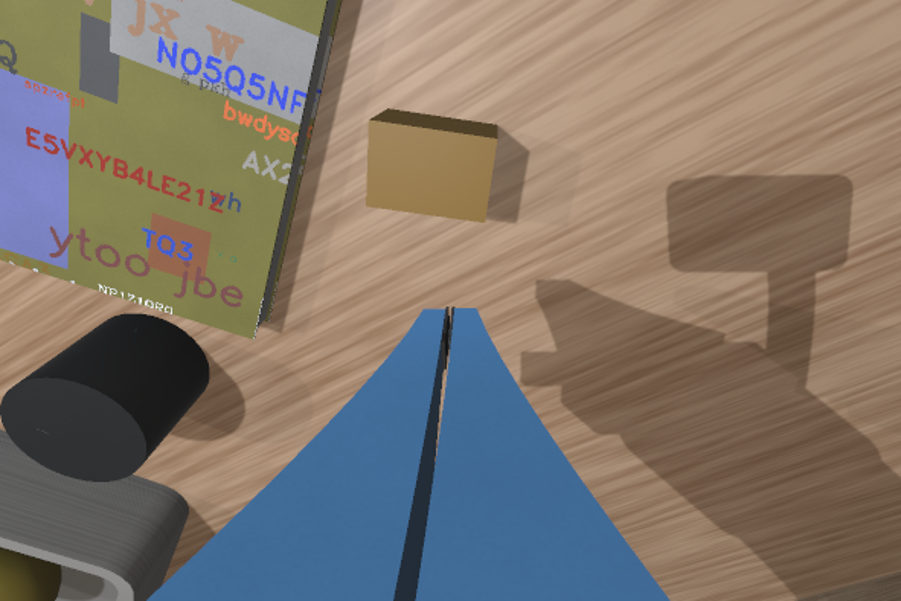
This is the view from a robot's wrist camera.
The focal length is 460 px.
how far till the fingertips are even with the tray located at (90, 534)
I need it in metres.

0.051 metres from the fingertips.

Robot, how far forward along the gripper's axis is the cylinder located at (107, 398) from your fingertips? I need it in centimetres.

3.8 centimetres more.

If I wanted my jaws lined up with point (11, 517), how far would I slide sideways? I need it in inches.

Estimate: 8.9 inches to the left.

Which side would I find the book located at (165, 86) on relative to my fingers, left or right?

Left, as far as I can tell.

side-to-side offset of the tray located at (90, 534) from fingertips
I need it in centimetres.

Maybe 19.6 centimetres to the left.

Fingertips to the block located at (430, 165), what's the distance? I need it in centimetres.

roughly 6.1 centimetres

